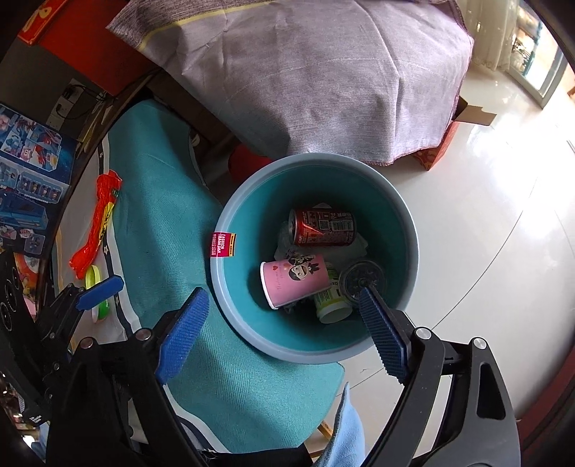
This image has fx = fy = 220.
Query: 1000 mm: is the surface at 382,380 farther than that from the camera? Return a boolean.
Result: false
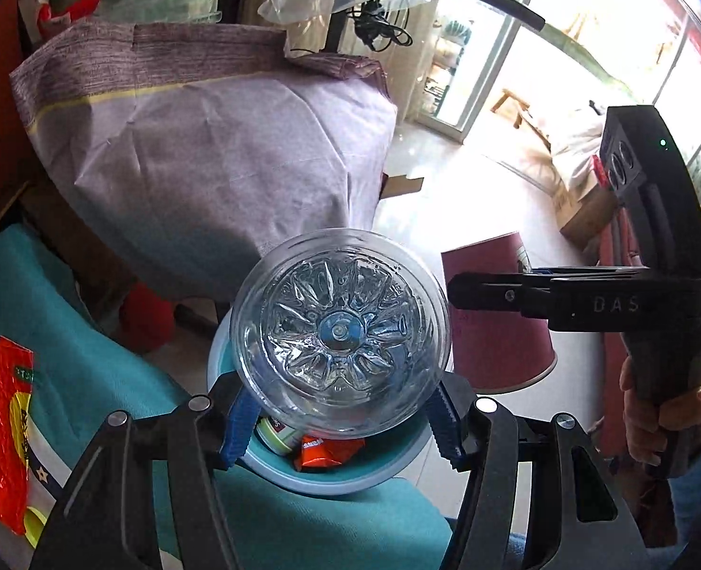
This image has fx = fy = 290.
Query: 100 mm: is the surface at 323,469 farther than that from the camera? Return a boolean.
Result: true
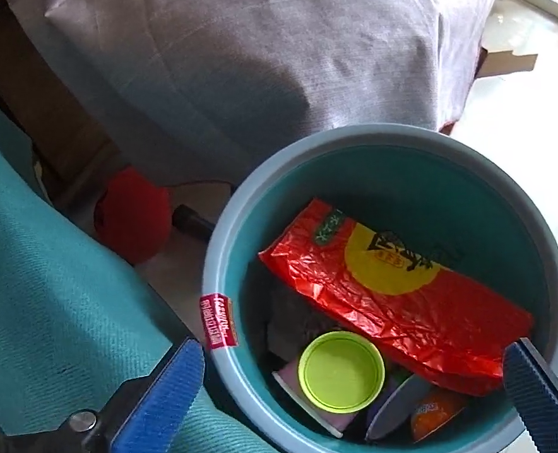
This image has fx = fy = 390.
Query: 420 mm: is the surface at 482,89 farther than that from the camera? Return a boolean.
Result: true
